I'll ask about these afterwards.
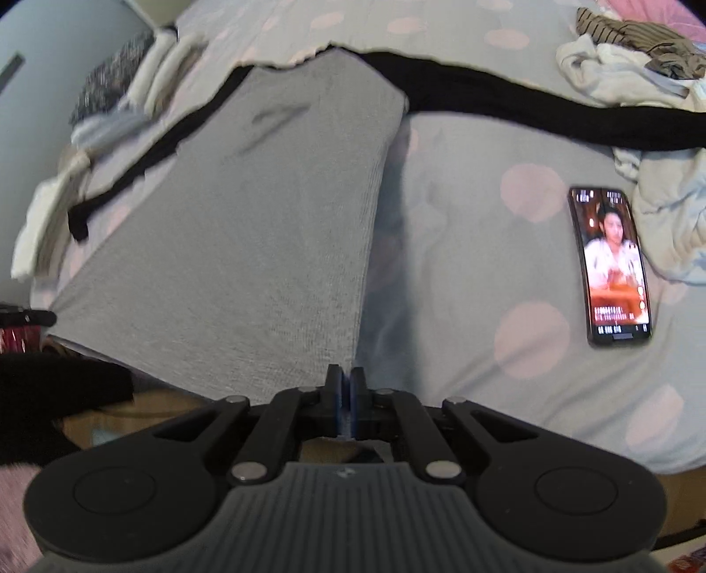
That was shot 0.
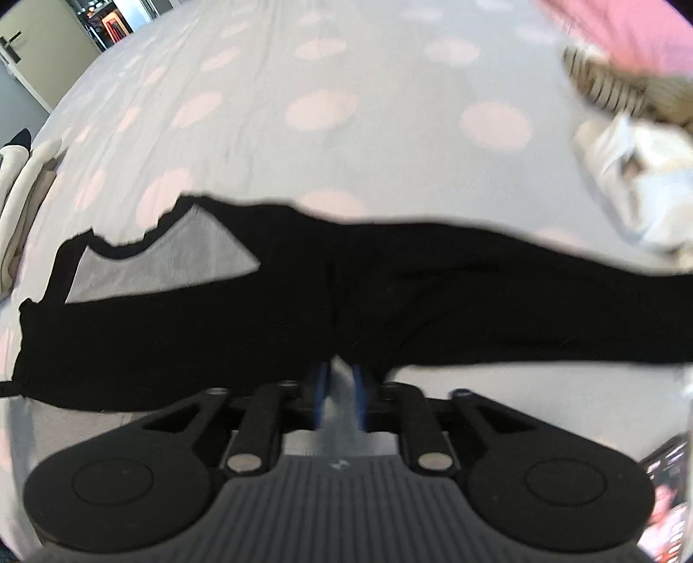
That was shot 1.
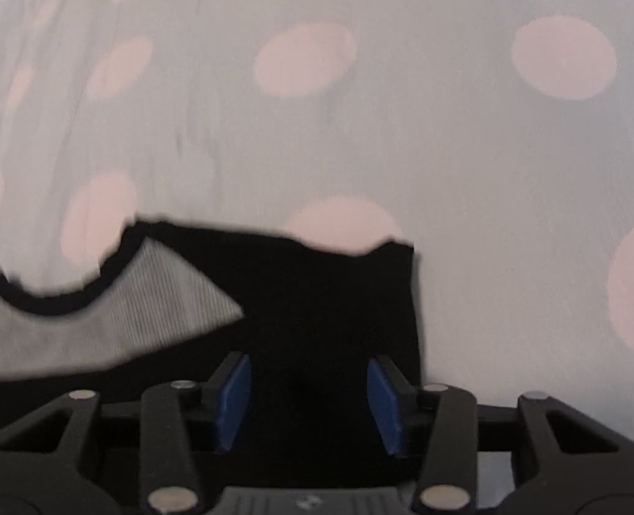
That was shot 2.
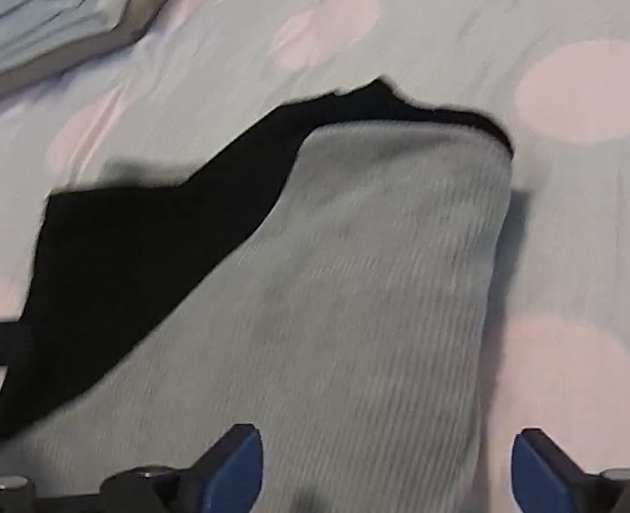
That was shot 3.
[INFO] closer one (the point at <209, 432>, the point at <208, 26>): The point at <209, 432>.
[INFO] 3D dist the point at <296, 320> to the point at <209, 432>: 1.8 inches.
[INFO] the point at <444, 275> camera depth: 7.7 inches.
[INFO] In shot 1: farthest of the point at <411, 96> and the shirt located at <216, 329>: The point at <411, 96>.
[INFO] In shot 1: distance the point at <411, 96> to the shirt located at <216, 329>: 10.6 inches.
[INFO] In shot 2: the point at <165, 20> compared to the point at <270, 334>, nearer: The point at <270, 334>.
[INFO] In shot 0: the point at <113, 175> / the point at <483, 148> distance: 28.1 inches.
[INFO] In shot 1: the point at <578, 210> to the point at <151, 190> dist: 15.7 inches.
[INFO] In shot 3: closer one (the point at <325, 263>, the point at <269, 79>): The point at <325, 263>.
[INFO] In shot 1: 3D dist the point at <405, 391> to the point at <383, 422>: 0.4 inches.
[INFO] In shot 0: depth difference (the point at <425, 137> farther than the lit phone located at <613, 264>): 4.2 inches.
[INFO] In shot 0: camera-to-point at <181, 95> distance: 21.6 inches.
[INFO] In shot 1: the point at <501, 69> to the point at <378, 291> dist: 11.9 inches.
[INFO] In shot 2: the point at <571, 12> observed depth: 9.5 inches.
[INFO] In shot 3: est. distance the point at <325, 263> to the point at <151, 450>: 3.5 inches.
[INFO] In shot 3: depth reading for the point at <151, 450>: 8.5 inches.
